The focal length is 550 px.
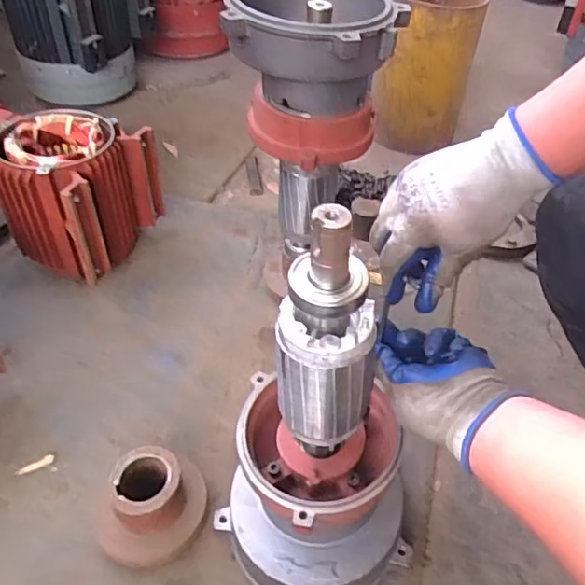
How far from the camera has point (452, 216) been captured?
40.8cm

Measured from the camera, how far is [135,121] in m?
1.290

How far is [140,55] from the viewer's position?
1.459 metres

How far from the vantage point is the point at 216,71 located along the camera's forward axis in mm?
1452

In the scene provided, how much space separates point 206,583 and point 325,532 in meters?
0.141

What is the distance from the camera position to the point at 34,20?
45.70 inches

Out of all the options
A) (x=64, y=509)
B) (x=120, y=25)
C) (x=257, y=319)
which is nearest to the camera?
(x=64, y=509)

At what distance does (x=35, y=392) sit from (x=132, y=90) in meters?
0.882

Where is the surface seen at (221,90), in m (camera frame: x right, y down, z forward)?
(-0.183, -0.526, 1.411)

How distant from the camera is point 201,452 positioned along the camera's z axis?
74.0cm

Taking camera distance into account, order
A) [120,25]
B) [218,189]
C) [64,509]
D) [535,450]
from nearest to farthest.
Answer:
[535,450] → [64,509] → [218,189] → [120,25]

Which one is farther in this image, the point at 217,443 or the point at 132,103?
the point at 132,103

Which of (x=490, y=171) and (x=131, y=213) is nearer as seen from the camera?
(x=490, y=171)

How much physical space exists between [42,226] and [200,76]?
774 millimetres

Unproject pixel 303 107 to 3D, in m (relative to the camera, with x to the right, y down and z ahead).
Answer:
(0.013, -0.218, 0.633)

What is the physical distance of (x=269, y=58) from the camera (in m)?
0.572

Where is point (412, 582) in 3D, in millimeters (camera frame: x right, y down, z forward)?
(133, 312, 622)

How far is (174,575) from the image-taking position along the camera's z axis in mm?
636

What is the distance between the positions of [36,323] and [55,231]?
13.8 cm

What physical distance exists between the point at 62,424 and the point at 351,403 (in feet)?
1.440

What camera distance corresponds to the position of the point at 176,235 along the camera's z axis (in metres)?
0.999

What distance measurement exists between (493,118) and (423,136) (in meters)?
0.523
